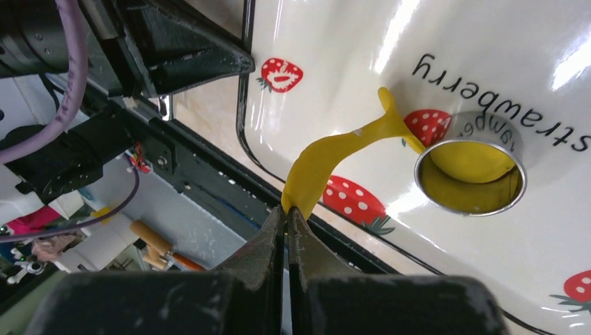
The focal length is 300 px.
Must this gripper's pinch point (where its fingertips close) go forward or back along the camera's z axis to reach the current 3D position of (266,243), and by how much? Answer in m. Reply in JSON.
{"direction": "back", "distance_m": 0.053}

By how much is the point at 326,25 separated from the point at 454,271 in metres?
0.251

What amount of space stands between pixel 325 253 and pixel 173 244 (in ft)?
2.246

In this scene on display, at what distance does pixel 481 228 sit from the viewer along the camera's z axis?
0.242 m

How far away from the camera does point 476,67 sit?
0.574 ft

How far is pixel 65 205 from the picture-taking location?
0.843 meters

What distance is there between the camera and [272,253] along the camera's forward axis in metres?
0.088

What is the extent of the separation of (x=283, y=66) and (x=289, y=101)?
0.102 feet

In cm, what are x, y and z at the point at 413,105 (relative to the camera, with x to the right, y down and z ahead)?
(8.2, -4.4, 20.8)

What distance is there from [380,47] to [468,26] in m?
0.051

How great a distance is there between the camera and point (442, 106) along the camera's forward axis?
199mm

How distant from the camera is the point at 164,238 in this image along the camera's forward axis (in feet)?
2.289

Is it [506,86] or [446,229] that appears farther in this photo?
[446,229]

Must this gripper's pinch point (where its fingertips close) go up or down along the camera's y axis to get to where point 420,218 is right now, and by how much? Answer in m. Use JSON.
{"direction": "down", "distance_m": 0.024}

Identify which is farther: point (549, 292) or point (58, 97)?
point (58, 97)

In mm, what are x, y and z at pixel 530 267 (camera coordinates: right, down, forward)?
(190, 79, 241)

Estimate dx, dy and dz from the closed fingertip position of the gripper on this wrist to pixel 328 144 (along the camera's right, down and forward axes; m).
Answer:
(0.022, -0.034, 0.014)

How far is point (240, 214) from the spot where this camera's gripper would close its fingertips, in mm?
304

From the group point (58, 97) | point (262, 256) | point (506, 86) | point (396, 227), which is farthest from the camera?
point (58, 97)

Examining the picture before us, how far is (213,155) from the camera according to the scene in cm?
39.0

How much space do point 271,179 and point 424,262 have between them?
0.606 ft

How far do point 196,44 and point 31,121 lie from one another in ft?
2.124

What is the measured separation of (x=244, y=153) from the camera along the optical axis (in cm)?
34.4

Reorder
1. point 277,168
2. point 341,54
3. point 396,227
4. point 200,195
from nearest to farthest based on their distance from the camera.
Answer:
1. point 341,54
2. point 396,227
3. point 277,168
4. point 200,195

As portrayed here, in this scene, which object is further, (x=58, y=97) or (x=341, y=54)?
(x=58, y=97)

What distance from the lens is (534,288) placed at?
25.2cm

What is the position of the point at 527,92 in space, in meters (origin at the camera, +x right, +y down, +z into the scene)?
(0.132, -0.044, 0.169)
